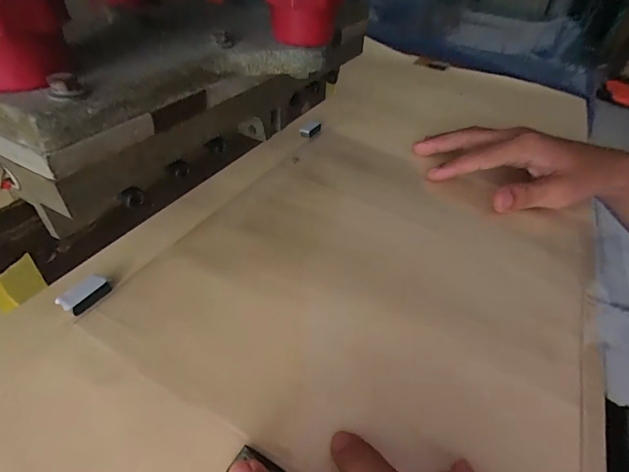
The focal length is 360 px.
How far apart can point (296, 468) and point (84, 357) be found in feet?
0.388

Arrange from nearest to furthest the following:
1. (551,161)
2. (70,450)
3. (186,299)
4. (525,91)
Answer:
(70,450), (186,299), (551,161), (525,91)

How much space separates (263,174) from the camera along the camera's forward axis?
31.0 centimetres

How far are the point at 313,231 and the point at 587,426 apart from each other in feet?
0.633

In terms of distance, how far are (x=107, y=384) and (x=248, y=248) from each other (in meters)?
0.114

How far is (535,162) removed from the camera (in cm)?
31.0

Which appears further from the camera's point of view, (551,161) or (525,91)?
(525,91)

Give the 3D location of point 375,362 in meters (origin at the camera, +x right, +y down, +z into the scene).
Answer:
(0.034, 0.069, 0.199)

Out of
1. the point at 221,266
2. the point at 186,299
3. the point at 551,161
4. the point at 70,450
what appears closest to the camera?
the point at 70,450

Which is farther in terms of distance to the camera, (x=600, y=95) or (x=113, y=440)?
(x=600, y=95)

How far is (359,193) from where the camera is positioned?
31.0 cm

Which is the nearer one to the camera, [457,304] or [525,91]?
[457,304]

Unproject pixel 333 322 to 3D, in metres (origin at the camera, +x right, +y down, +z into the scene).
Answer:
(0.011, 0.051, 0.212)

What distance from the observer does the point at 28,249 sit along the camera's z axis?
0.160 metres

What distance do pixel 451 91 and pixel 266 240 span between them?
388 mm

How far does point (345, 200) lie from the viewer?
300 mm

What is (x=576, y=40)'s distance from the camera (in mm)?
741

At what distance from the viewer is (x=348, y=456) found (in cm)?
14.9

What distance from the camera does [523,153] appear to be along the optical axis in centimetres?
30.9

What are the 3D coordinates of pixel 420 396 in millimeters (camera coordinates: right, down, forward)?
(55, 83, 188)

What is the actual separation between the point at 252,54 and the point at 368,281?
0.492 feet

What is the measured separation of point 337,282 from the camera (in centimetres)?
23.9

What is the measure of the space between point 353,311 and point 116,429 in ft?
0.433
